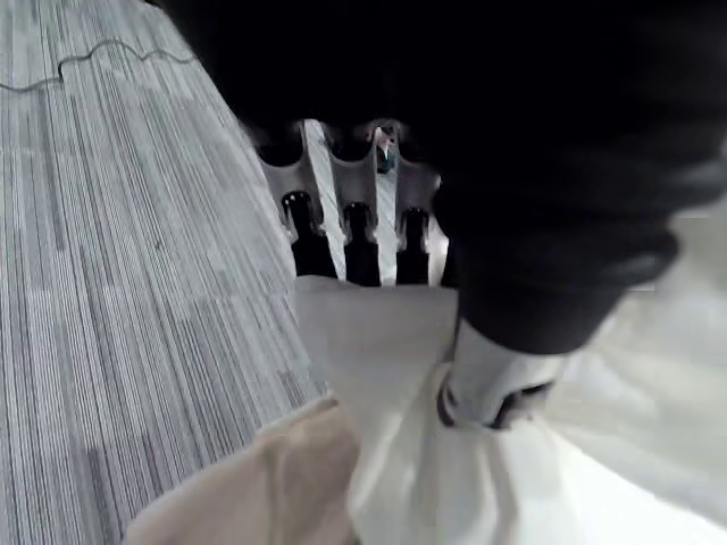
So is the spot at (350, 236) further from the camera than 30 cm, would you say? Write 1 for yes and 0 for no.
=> 0
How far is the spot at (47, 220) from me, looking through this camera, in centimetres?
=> About 68.4 cm from the camera.
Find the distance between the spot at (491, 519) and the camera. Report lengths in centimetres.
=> 10.0 cm from the camera.
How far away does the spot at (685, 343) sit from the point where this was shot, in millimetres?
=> That's 142 mm.
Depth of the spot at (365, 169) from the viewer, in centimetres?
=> Maybe 12.9 cm.
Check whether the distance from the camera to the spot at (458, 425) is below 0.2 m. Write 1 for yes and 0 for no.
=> 1
